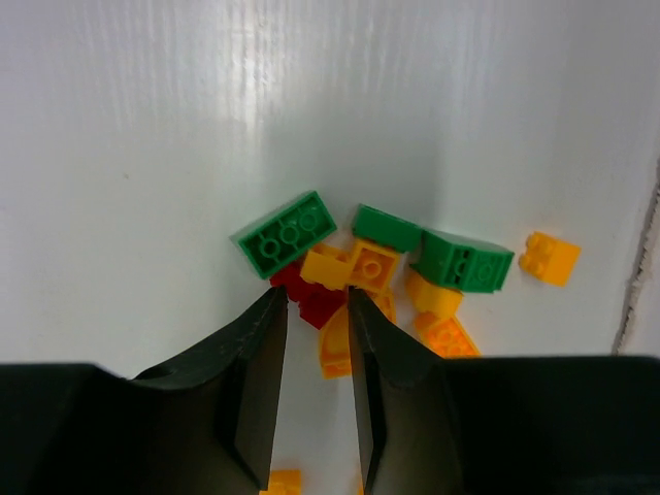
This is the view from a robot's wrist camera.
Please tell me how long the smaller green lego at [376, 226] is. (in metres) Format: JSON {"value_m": 0.025}
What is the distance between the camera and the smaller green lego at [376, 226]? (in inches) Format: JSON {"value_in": 5.6}
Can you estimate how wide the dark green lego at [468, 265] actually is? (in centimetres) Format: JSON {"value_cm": 1.8}
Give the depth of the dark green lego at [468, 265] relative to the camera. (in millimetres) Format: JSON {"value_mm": 138}
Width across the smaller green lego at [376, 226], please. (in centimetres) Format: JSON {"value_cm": 1.1}
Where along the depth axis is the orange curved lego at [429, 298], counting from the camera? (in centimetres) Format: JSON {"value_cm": 14.5}
